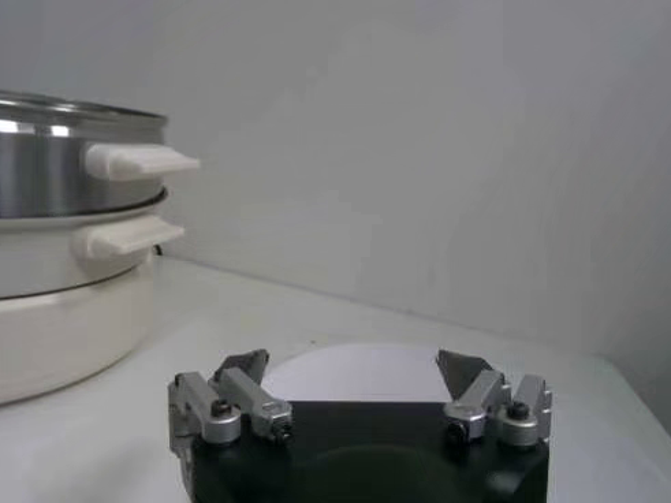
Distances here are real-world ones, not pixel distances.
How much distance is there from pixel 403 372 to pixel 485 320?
0.214 meters

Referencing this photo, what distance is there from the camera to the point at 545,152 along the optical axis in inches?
21.18

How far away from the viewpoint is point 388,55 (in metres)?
0.560

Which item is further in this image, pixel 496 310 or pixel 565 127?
pixel 496 310

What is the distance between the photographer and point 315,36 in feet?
1.916

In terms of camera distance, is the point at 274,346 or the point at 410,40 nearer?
the point at 274,346

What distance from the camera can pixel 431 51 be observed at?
1.781 ft

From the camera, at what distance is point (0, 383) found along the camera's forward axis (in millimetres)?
318

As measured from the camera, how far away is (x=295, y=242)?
648mm

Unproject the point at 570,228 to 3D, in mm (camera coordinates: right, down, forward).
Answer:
(291, -28, 553)

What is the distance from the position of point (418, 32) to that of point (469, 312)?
1.199ft

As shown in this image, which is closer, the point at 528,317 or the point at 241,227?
the point at 528,317

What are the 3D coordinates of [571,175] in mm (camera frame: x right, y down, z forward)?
(284, -91, 537)

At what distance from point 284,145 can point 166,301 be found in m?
0.261

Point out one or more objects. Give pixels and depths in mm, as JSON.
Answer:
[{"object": "plate", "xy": [369, 366], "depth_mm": 440}]

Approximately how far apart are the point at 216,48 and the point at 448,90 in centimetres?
32.5

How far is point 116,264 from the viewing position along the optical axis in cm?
37.5

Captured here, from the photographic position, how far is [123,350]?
15.93 inches
